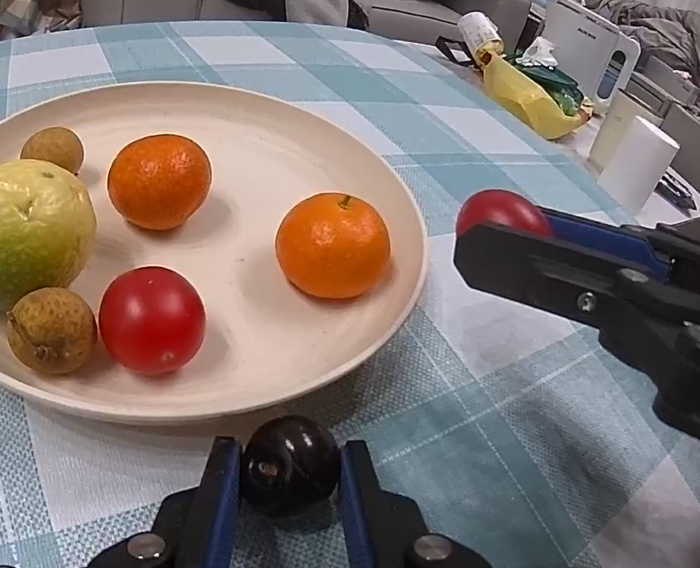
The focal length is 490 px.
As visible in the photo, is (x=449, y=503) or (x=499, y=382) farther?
(x=499, y=382)

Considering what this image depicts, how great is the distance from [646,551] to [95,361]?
8.18 inches

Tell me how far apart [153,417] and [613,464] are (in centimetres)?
17.1

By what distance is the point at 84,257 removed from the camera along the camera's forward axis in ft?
0.450

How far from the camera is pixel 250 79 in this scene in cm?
32.3

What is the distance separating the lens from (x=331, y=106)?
0.321 m

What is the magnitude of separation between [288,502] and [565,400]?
0.129 metres

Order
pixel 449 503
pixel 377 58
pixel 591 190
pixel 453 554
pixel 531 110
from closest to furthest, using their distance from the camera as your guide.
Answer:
pixel 453 554 → pixel 449 503 → pixel 591 190 → pixel 377 58 → pixel 531 110

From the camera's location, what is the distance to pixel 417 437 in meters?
0.152

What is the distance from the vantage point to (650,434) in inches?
7.28

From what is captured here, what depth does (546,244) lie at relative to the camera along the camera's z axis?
0.116 m

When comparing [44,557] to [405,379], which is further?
[405,379]

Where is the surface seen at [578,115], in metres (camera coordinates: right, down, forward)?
(0.368, -0.271, 0.687)

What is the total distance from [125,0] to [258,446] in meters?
1.033

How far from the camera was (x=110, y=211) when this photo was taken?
181 mm

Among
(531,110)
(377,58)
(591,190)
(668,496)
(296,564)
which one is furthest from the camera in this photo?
(531,110)

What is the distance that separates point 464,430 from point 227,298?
0.094 m

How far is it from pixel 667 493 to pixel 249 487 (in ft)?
0.580

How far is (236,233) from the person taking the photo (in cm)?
19.2

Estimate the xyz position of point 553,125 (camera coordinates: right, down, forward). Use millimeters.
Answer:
(304, -236, 653)

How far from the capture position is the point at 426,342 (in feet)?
0.604

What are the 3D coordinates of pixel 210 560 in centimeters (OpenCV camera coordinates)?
(-2.3, 4.7, 7.1)

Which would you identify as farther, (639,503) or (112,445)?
(639,503)
